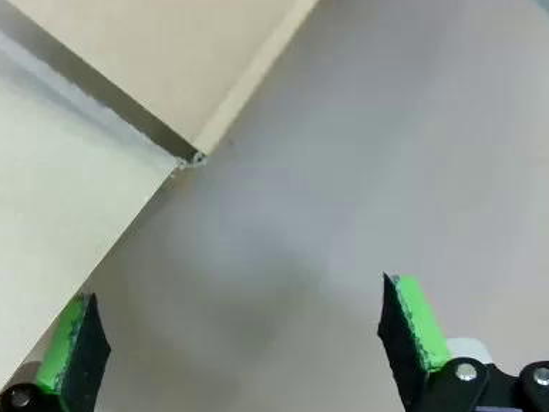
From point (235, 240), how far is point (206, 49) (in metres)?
0.129

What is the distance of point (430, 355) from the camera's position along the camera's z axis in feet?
0.361

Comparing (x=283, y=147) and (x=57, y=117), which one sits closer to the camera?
(x=57, y=117)

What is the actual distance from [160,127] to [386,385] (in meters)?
0.196

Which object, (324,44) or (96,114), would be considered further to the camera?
(324,44)

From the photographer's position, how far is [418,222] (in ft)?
0.915

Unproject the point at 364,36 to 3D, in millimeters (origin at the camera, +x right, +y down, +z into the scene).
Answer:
(52, -94, 279)

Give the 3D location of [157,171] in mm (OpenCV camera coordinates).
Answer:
(-34, -10, 147)

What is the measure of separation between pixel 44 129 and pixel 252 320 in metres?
0.153

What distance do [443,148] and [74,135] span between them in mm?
212

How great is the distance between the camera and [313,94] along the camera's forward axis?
27.0 cm

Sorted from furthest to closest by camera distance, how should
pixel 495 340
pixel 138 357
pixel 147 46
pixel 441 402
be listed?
pixel 495 340 → pixel 138 357 → pixel 147 46 → pixel 441 402

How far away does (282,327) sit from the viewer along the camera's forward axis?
0.259m

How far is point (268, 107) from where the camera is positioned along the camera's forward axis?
26.4cm

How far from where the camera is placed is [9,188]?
12.6 centimetres

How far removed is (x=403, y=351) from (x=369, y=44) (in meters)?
0.201

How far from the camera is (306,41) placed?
0.888ft

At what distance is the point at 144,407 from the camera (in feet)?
0.794

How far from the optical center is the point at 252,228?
259mm

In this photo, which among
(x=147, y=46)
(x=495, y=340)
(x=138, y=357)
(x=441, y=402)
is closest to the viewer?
(x=441, y=402)

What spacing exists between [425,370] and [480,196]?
8.07 inches

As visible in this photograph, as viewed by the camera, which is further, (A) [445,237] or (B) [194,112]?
(A) [445,237]

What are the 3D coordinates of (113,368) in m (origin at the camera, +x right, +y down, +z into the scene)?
(-0.078, 0.081, 0.240)
